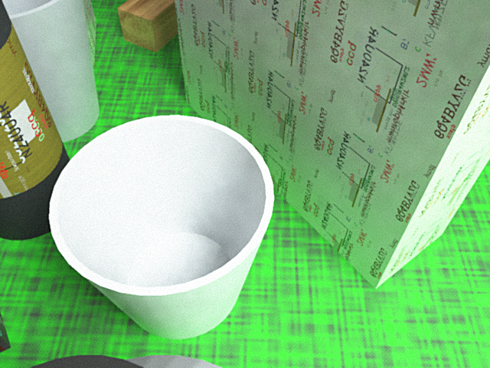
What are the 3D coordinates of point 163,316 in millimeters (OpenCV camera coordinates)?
(-34, 54, 196)

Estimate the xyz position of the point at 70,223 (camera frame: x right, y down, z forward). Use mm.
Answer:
(-73, 17, 200)

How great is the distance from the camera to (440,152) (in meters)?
0.172

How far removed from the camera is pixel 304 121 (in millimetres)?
234

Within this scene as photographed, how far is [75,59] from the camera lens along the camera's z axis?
281 millimetres

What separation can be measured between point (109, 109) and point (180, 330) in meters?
0.184

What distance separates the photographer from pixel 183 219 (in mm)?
267

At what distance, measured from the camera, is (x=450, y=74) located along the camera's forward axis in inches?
6.01

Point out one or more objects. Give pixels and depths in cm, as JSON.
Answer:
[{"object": "cup", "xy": [164, 219], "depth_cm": 26.4}]

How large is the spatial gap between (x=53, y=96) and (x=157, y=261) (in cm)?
11.9

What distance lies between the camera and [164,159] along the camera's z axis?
0.777 ft

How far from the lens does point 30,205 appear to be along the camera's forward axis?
0.255 metres

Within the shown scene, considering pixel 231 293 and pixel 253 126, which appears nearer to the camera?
pixel 231 293

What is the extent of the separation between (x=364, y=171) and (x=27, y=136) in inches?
6.30

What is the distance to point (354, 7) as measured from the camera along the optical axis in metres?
0.171

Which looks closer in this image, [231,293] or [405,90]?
[405,90]

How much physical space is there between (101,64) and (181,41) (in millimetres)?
101
